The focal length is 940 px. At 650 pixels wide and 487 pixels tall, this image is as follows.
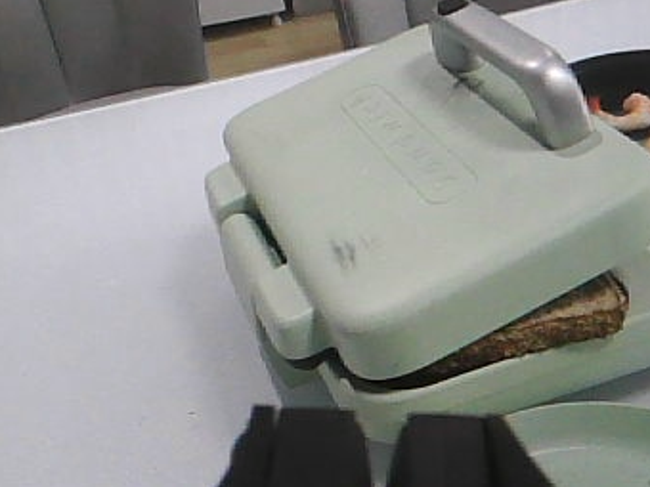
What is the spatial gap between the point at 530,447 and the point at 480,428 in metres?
0.33

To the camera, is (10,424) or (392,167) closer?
(392,167)

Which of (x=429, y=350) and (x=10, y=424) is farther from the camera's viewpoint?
(x=10, y=424)

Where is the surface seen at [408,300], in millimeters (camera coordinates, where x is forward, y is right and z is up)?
(388, 35, -24)

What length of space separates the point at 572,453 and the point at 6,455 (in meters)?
0.28

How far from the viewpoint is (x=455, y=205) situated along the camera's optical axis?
42.3cm

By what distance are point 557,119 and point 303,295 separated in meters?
0.14

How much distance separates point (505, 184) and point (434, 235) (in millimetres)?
42

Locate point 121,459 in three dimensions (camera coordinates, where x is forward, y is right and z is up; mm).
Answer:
(478, -102, -108)

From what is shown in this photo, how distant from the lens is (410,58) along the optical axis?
55.6cm

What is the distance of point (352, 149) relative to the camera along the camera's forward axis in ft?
1.63

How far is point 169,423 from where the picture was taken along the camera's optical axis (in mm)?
495

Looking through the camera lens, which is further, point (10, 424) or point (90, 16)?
point (90, 16)

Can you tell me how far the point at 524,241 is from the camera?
39.1 cm

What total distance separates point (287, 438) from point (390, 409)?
306mm

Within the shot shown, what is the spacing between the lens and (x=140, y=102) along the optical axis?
899 millimetres

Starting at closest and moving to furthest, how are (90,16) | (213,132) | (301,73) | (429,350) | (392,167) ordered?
(429,350) < (392,167) < (213,132) < (301,73) < (90,16)

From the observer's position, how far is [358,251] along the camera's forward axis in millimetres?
422

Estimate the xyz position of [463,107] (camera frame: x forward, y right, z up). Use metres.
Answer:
(0.489, 0.073, 0.071)

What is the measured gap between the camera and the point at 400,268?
40.3cm

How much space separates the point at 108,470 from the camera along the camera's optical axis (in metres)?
0.47

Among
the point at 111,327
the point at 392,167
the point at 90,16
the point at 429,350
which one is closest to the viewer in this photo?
the point at 429,350

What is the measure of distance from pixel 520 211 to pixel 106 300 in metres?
0.31
